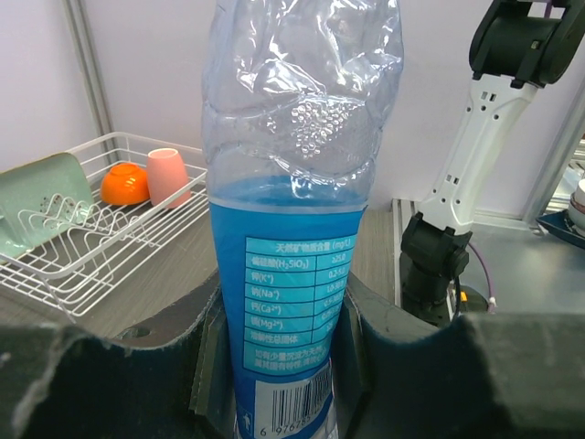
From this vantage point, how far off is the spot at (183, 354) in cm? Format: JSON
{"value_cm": 6.5}
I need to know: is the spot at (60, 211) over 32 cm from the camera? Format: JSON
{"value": true}
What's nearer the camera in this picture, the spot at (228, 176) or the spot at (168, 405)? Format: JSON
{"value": "spot at (168, 405)"}
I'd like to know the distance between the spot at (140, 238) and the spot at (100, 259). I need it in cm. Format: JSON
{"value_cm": 8.3}
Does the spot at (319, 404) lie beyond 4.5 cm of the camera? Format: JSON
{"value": true}
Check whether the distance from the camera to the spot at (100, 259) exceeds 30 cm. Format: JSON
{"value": true}
